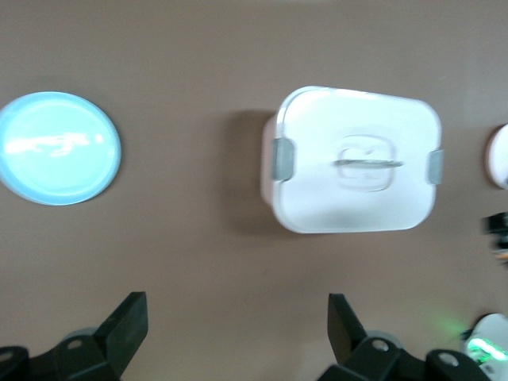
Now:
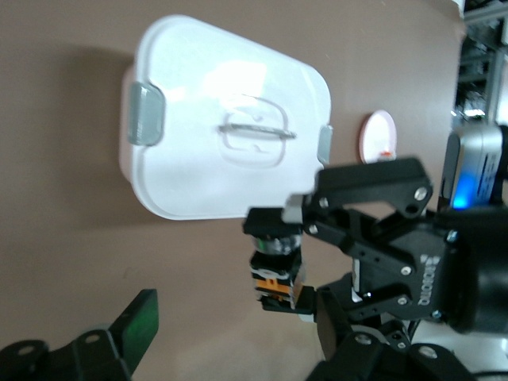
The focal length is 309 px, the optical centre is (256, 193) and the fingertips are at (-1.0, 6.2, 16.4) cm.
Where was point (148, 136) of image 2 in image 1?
[284, 174]
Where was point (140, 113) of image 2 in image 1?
[278, 159]
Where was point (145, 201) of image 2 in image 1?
[283, 220]
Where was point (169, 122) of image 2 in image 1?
[299, 163]
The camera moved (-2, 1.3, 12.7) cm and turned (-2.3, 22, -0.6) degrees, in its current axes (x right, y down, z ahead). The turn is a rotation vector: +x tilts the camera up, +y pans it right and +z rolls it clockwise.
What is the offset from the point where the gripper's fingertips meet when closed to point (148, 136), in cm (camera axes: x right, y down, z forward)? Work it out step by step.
Match in image 1: (284, 174)
Lens distortion: small
With the camera's turn undone = (284, 174) rotated by (2.3, -22, 0.6) degrees = (163, 160)
Disparity in y = 160 - 136 = 24 px
Pixels from centre = 160 - 193 = -33 px
Depth = (focal length * move down - pixels from centre * move ahead) / disparity = (309 * 1.3 - (-33) * 12.7) / 24 = (401.7 - (-419.1)) / 24 = 820.8 / 24 = 34.2 cm
Right of the camera: about -12.1 cm
Down from the camera: about -6.4 cm
Offset = (right, down, depth) - fingertips = (-12.1, -6.4, 34.2) - (-1.0, 6.2, 16.4) = (-11.1, -12.6, 17.8) cm
Would the fingertips close on that exact spot? no
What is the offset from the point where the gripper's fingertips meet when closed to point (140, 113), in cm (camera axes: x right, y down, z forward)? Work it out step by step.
Match in image 1: (278, 159)
Lens distortion: small
With the camera's turn undone = (278, 159) rotated by (2.3, -22, 0.6) degrees = (156, 144)
Disparity in y = 144 - 113 = 31 px
Pixels from centre = 144 - 193 = -49 px
Depth = (focal length * move down - pixels from centre * move ahead) / disparity = (309 * 1.3 - (-49) * 12.7) / 31 = (401.7 - (-622.3)) / 31 = 1024 / 31 = 33.0 cm
Right of the camera: about -12.5 cm
Down from the camera: about -8.6 cm
Offset = (right, down, depth) - fingertips = (-12.5, -8.6, 33.0) - (-1.0, 6.2, 16.4) = (-11.5, -14.8, 16.6) cm
Would the fingertips close on that exact spot? no
